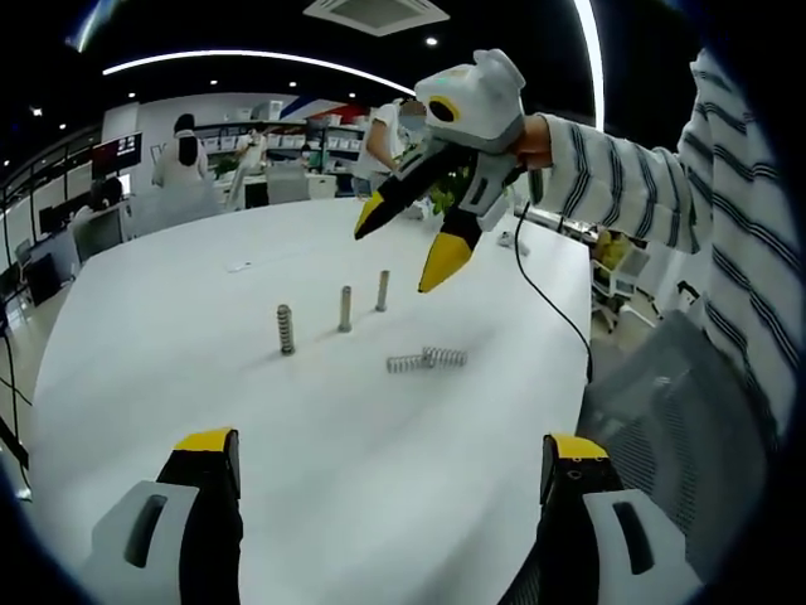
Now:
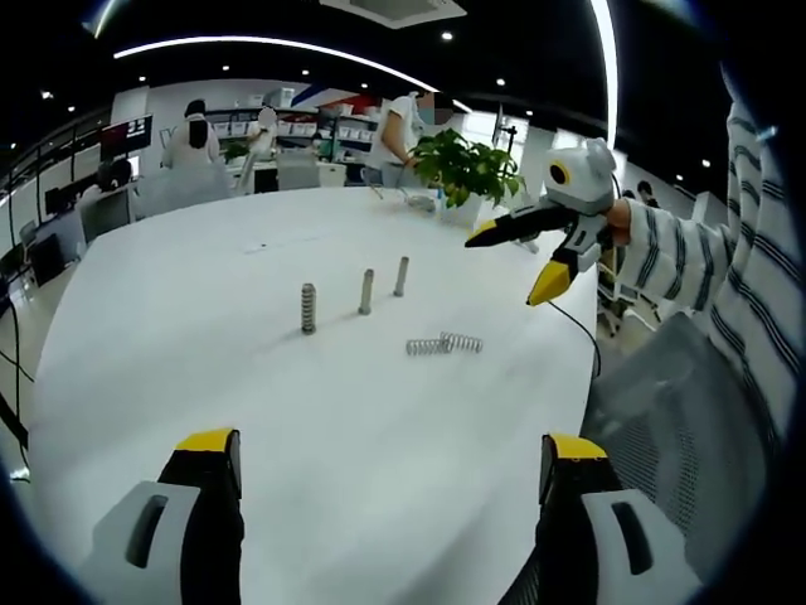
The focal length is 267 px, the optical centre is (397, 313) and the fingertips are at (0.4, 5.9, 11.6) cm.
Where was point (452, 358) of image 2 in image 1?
[436, 373]
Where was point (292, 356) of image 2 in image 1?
[271, 377]
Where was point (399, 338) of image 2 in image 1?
[381, 355]
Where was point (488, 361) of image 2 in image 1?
[472, 374]
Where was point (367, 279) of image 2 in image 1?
[344, 296]
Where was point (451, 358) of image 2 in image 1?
[434, 373]
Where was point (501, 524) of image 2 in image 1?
[502, 531]
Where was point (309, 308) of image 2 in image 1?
[286, 329]
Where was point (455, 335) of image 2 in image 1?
[438, 350]
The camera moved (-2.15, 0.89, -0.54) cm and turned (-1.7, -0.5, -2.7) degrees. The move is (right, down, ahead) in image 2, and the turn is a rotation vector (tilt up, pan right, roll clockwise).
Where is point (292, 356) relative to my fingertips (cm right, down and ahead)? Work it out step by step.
Same point in image 1: (271, 377)
Lens distortion: too large to triangulate
Estimated depth ≈ 25.6 cm
Right of the camera ≈ -10.7 cm
Down from the camera ≈ 4.3 cm
Offset = (right, down, depth) - fingertips = (-10.7, 4.3, 25.6) - (0.4, 5.9, 11.6) = (-11.1, -1.6, 14.0) cm
Between the fingers? no
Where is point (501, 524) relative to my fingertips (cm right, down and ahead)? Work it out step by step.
Same point in image 1: (502, 531)
Lens distortion: too large to triangulate
Estimated depth ≈ 14.1 cm
Right of the camera ≈ 7.8 cm
Down from the camera ≈ 15.8 cm
Offset = (right, down, depth) - fingertips = (7.8, 15.8, 14.1) - (0.4, 5.9, 11.6) = (7.4, 9.9, 2.5) cm
Between the fingers? no
